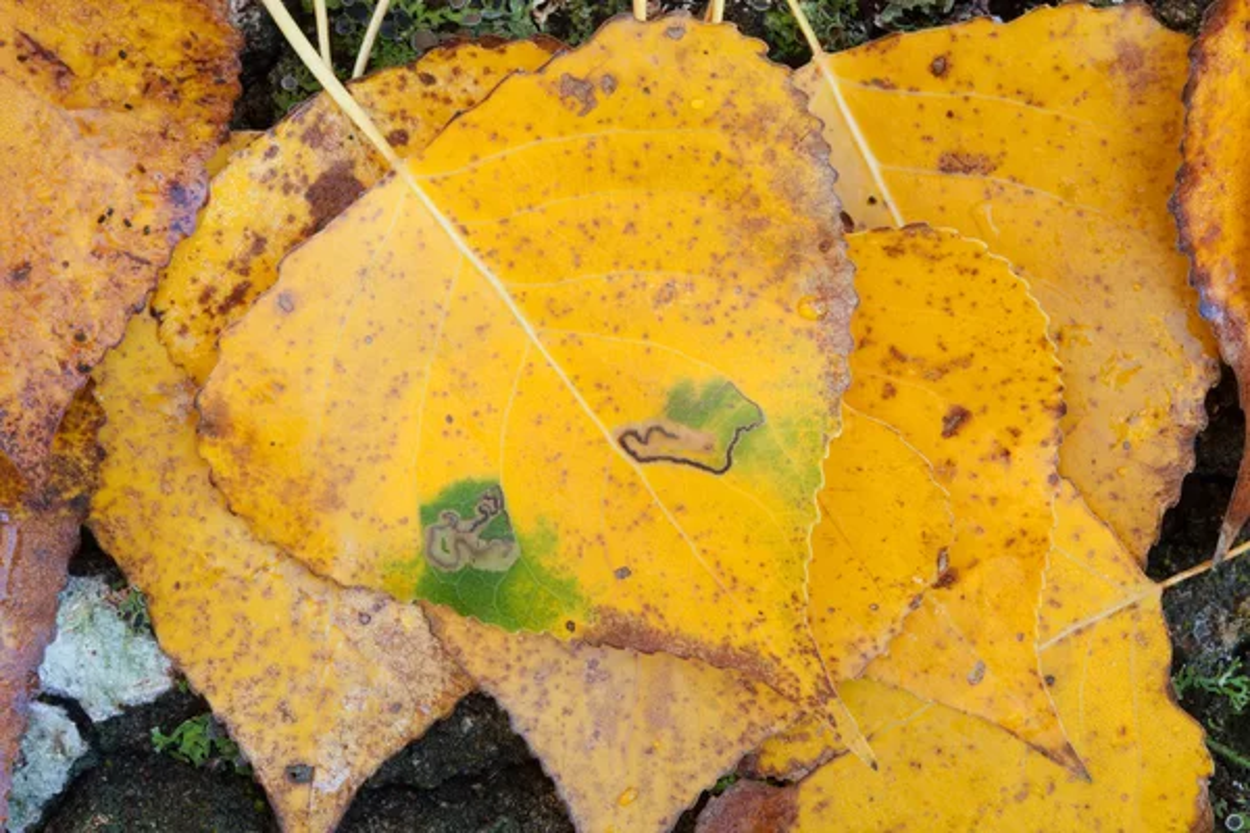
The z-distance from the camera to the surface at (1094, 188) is 0.181 metres.
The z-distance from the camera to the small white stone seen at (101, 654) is 0.194 metres.
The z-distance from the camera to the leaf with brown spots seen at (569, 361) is 0.163 metres.
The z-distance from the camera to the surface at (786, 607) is 0.156 metres.
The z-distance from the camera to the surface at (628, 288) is 0.164 metres.
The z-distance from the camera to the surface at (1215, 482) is 0.200 metres.
